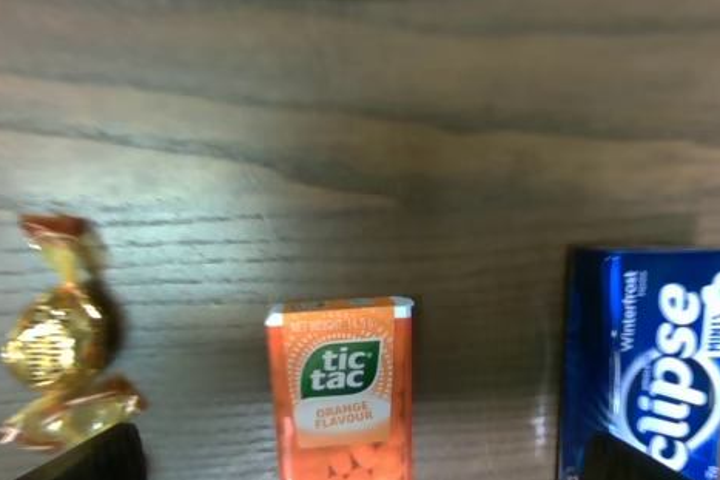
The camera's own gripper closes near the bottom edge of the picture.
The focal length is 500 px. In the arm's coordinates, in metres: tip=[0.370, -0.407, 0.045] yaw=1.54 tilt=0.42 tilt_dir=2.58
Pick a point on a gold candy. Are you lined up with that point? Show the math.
Gold candy: at (63, 332)
Going straight down, the gripper lands at: (332, 400)
Offset right in the picture ≈ -0.067 m
Offset up in the picture ≈ 0.018 m
Picture right, in the arm's axes = (cos(yaw), sin(yaw)) = (cos(1.54), sin(1.54)) = (0.031, 1.000)
Picture up, in the arm's axes = (-sin(yaw), cos(yaw)) = (-1.000, 0.031)
Move = offset right × picture right + offset up × picture up = -0.067 × (0.031, 1.000) + 0.018 × (-1.000, 0.031) = (-0.020, -0.066) m
Target = tip + move = (0.370, -0.407) + (-0.020, -0.066) = (0.350, -0.473) m
Distance to move = √((-0.020)² + (-0.066)²) = 0.069 m
Lined up (within 0.02 m)? 0.069 ≥ 0.02, so no
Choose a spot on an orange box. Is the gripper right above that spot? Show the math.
Orange box: at (343, 412)
Going straight down, the gripper lands at: (332, 400)
Offset right in the picture ≈ 0.003 m
Offset up in the picture ≈ -0.004 m
Picture right, in the arm's axes = (cos(yaw), sin(yaw)) = (cos(1.54), sin(1.54)) = (0.031, 1.000)
Picture up, in the arm's axes = (-sin(yaw), cos(yaw)) = (-1.000, 0.031)
Move = offset right × picture right + offset up × picture up = 0.003 × (0.031, 1.000) + (-0.004) × (-1.000, 0.031) = (0.004, 0.003) m
Target = tip + move = (0.370, -0.407) + (0.004, 0.003) = (0.374, -0.404) m
Distance to move = √(0.004² + 0.003²) = 0.005 m
Lined up (within 0.02 m)? 0.005 < 0.02, so yes
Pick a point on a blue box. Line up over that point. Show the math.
Blue box: at (656, 381)
Going straight down, the gripper lands at: (332, 400)
Offset right in the picture ≈ 0.083 m
Offset up in the picture ≈ 0.006 m
Picture right, in the arm's axes = (cos(yaw), sin(yaw)) = (cos(1.54), sin(1.54)) = (0.031, 1.000)
Picture up, in the arm's axes = (-sin(yaw), cos(yaw)) = (-1.000, 0.031)
Move = offset right × picture right + offset up × picture up = 0.083 × (0.031, 1.000) + 0.006 × (-1.000, 0.031) = (-0.003, 0.083) m
Target = tip + move = (0.370, -0.407) + (-0.003, 0.083) = (0.367, -0.324) m
Distance to move = √((-0.003)² + 0.083²) = 0.083 m
Lined up before moving (within 0.02 m)? 0.083 ≥ 0.02, so no
